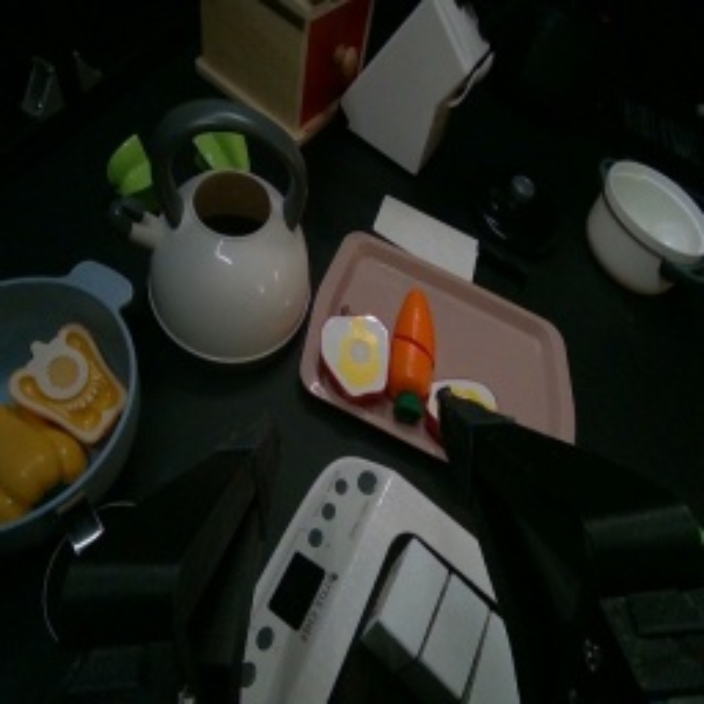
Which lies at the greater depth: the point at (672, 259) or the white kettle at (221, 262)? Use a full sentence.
From the camera's viewpoint, the farther of the point at (672, 259) and the white kettle at (221, 262) is the point at (672, 259).
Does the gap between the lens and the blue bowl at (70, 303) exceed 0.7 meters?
nope
